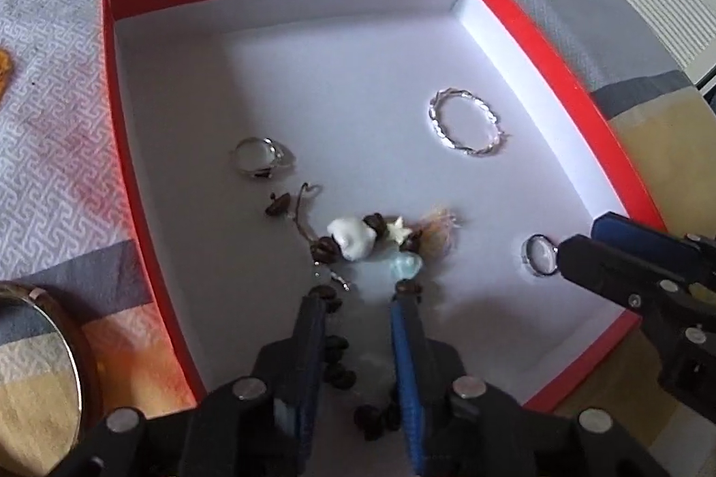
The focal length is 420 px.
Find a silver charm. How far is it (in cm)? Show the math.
Position in the image: (445, 95)
Endpoints: (435, 94), (493, 152)
Size in pixels = sqrt((493 - 435)^2 + (152 - 94)^2) = 82 px
Real size ≈ 4.1 cm
Depth = focal length * real size / size in pixels = 420 * 4.1 / 82 = 21.0 cm
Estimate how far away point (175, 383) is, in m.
0.114
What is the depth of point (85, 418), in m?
0.095
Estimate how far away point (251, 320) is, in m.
0.131
